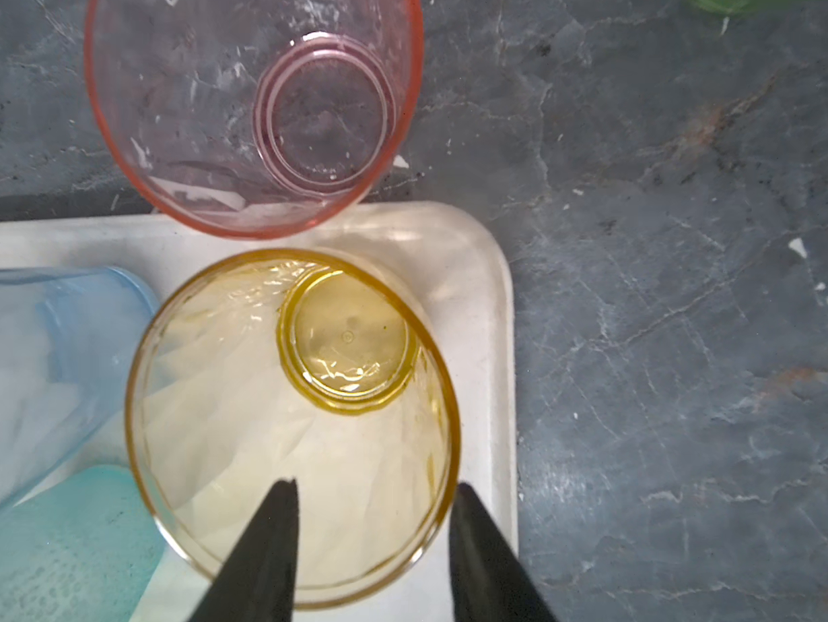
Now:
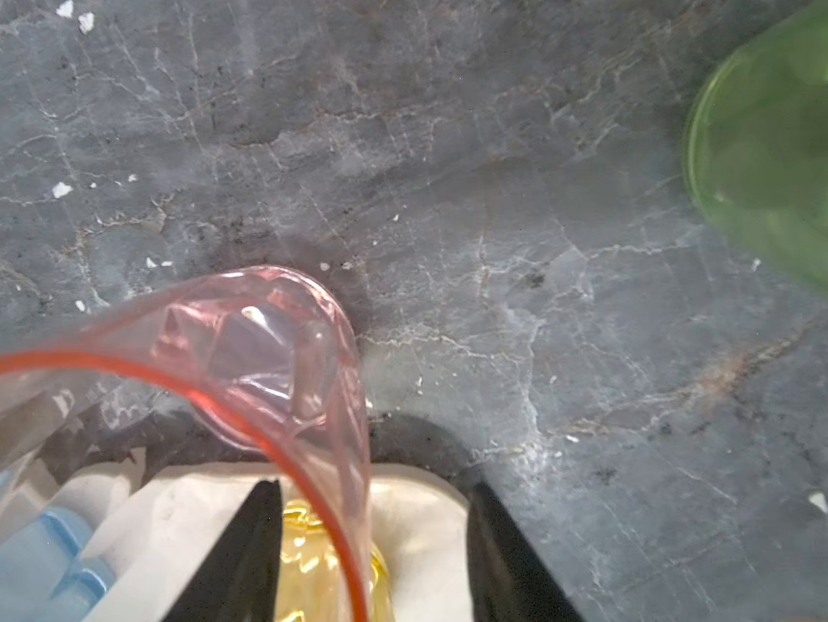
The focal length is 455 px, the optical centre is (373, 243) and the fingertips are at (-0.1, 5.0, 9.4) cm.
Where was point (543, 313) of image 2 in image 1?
[550, 78]
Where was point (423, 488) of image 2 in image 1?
[450, 233]
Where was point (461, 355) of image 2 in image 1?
[483, 117]
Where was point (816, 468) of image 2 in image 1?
[792, 214]
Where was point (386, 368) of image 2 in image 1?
[421, 131]
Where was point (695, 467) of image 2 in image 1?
[686, 215]
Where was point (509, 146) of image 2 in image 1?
out of view
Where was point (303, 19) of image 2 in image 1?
out of view
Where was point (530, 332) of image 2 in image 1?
[540, 95]
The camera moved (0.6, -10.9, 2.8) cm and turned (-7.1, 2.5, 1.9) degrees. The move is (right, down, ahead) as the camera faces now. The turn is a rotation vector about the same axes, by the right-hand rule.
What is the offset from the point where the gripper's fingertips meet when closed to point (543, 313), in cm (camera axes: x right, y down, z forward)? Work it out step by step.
In image 1: (550, 78)
Lens distortion: small
With the camera's turn undone = (550, 78) rotated by (7.1, -2.5, -1.9) degrees = (530, 8)
Shift in y = 8 - 313 = -305 px
Pixels from centre = 8 - 243 = -235 px
Depth = (focal length * move down - pixels from centre * move ahead) / shift = (455 * (-10.9) - (-235) * 2.8) / (-305) = (-4959.5 - (-658)) / (-305) = -4301.5 / (-305) = 14.1 cm
Right of the camera: about 5.3 cm
Down from the camera: about 2.0 cm
From the fingertips = (right, down, depth) - fingertips = (5.3, 2.0, 14.1) - (-0.1, 5.0, 9.4) = (5.4, -3.0, 4.7) cm
Would closing now pinch that exact spot? no
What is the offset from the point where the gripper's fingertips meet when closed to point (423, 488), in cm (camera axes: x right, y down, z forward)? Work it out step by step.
In image 1: (450, 233)
Lens distortion: small
With the camera's turn undone = (450, 233) rotated by (7.1, -2.5, -1.9) degrees = (429, 174)
Shift in y = 174 - 488 = -314 px
Pixels from centre = 174 - 243 = -69 px
Depth = (focal length * move down - pixels from centre * move ahead) / shift = (455 * (-10.9) - (-69) * 2.8) / (-314) = (-4959.5 - (-193.2)) / (-314) = -4766.3 / (-314) = 15.2 cm
Right of the camera: about 1.7 cm
Down from the camera: about 7.7 cm
From the fingertips = (right, down, depth) - fingertips = (1.7, 7.7, 15.2) - (-0.1, 5.0, 9.4) = (1.8, 2.7, 5.8) cm
Would closing now pinch that exact spot? no
